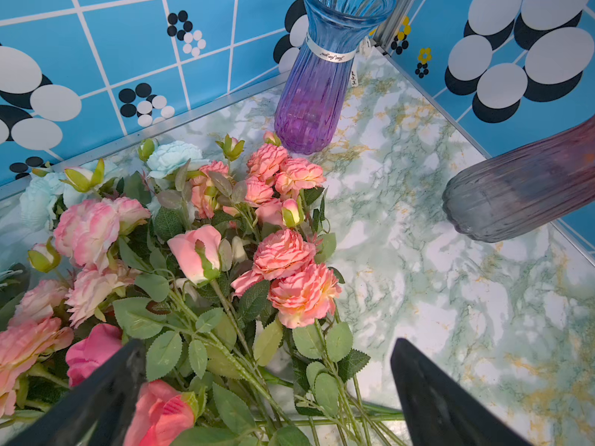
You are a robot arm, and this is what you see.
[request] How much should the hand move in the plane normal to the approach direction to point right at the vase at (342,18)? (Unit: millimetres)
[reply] 76 mm right; 132 mm up
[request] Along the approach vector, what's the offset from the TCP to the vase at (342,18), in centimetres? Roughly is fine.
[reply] around 23 cm
